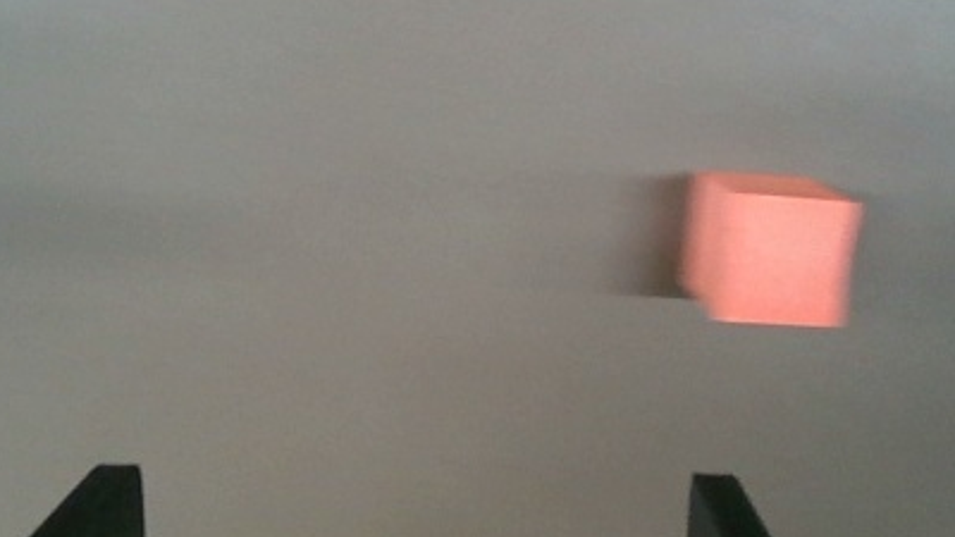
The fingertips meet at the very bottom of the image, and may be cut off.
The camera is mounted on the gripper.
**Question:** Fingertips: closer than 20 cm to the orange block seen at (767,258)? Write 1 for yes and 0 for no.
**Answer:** 0

